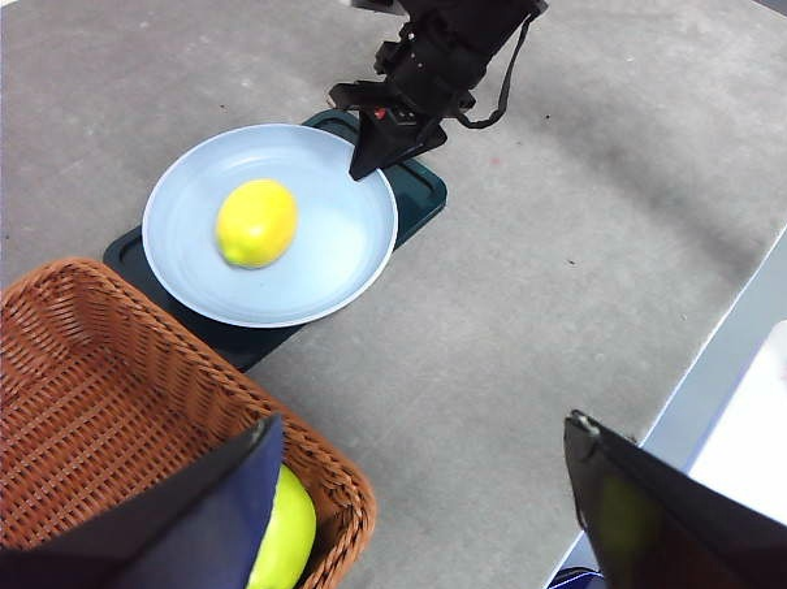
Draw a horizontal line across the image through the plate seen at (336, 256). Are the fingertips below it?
yes
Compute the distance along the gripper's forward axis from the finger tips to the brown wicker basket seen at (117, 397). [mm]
roughly 262 mm
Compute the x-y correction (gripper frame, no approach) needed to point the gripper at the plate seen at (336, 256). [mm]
77 mm to the left, 59 mm down
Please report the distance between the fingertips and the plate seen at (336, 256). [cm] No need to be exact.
roughly 39 cm
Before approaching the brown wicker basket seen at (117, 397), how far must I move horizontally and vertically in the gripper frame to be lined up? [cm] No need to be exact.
22 cm to the left, 13 cm down
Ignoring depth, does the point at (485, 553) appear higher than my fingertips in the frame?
no
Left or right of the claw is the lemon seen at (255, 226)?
left
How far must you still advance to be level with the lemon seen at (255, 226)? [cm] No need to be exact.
roughly 34 cm
